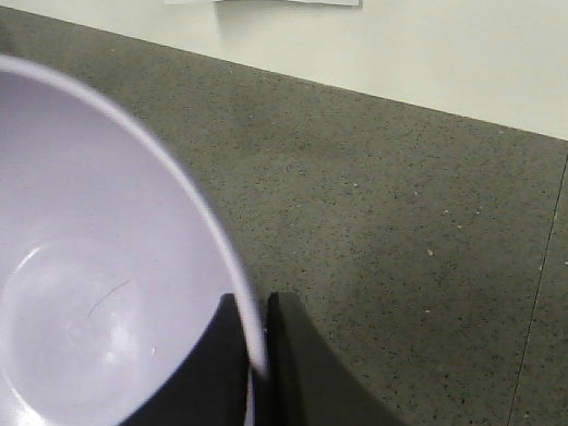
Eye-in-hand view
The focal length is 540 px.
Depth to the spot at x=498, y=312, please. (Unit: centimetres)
45.0 centimetres.
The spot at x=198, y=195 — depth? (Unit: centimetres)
11.1 centimetres.
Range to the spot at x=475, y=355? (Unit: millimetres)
427 millimetres.
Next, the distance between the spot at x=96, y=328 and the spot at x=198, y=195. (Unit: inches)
2.7 inches.
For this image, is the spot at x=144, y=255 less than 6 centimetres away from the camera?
No.
